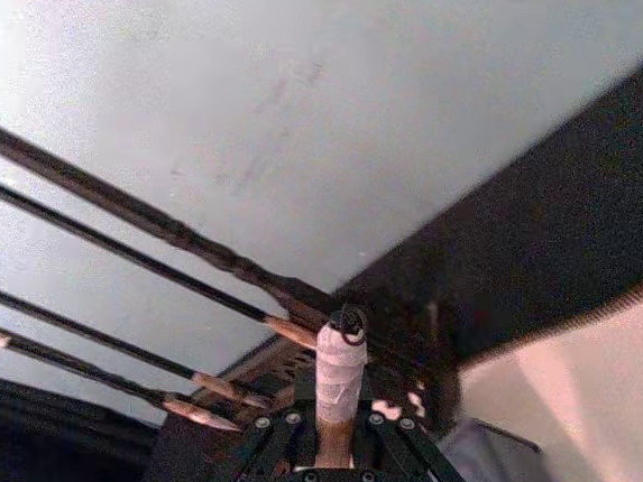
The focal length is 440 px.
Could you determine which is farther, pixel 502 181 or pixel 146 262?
pixel 502 181

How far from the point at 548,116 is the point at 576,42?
54mm

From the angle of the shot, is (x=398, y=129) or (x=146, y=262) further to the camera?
(x=398, y=129)

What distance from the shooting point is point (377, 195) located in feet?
1.347

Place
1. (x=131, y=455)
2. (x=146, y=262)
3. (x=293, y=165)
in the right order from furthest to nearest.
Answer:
(x=131, y=455), (x=293, y=165), (x=146, y=262)

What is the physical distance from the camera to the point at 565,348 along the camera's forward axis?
0.786 feet

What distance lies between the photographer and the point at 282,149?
15.12 inches

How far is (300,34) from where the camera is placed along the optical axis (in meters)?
0.306

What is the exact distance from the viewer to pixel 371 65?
0.317 meters

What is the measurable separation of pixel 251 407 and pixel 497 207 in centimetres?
27.2

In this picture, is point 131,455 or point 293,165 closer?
point 293,165

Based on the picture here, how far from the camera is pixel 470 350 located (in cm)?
30.0

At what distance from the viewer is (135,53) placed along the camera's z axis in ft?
1.082

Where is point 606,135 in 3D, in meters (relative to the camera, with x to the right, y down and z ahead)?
(0.183, -0.068, 0.286)

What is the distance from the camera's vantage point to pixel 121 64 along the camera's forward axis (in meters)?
0.339

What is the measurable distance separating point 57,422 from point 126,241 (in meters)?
0.700

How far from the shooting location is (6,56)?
34.5cm

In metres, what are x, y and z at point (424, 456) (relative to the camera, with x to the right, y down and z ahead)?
(0.028, 0.059, 0.121)

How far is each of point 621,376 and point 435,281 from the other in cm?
16.9

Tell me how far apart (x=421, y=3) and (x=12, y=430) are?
1.122 m

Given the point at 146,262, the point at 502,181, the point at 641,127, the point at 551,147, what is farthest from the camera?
the point at 502,181

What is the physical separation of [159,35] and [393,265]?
0.938ft

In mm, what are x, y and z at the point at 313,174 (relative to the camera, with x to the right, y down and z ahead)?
(-7, -61, 401)
